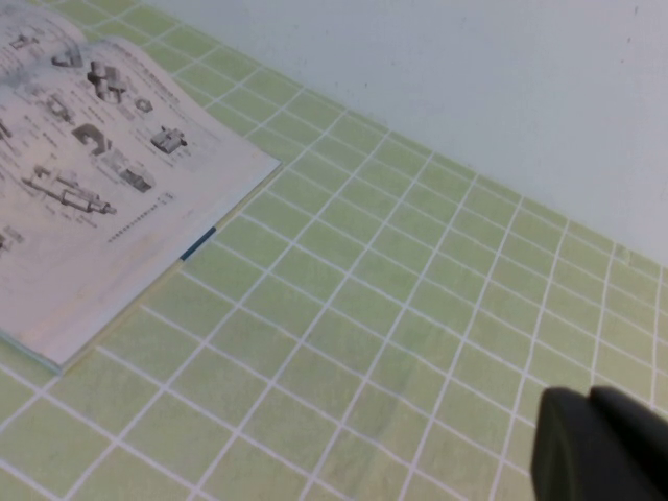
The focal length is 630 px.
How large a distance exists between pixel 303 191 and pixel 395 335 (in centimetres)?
13.8

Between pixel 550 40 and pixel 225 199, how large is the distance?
0.272 meters

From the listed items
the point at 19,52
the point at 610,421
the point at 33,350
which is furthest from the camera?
the point at 19,52

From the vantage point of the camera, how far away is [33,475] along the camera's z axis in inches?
11.27

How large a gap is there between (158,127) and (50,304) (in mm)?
173

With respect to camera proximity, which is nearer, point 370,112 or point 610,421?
point 610,421

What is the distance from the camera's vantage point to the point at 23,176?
0.390 metres

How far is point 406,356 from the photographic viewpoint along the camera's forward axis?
409 mm

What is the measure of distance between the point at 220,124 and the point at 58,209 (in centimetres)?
15.6

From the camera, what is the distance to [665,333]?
1.719 ft

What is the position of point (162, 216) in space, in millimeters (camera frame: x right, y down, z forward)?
(-108, -28, 417)

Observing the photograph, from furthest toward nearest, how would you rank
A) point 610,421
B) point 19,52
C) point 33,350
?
point 19,52 > point 33,350 > point 610,421

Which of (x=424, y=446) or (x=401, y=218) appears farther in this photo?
(x=401, y=218)

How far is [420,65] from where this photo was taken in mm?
528

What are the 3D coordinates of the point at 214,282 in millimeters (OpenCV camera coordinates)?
(-70, 14, 394)

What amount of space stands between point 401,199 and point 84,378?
0.955ft

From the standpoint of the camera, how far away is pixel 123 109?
460mm

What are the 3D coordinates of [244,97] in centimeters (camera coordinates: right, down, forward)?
(-6.8, -13.7, 53.4)

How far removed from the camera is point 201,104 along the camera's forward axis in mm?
507

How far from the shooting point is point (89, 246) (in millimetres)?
380

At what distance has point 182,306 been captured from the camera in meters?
0.373

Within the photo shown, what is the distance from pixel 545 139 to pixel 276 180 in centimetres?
22.9
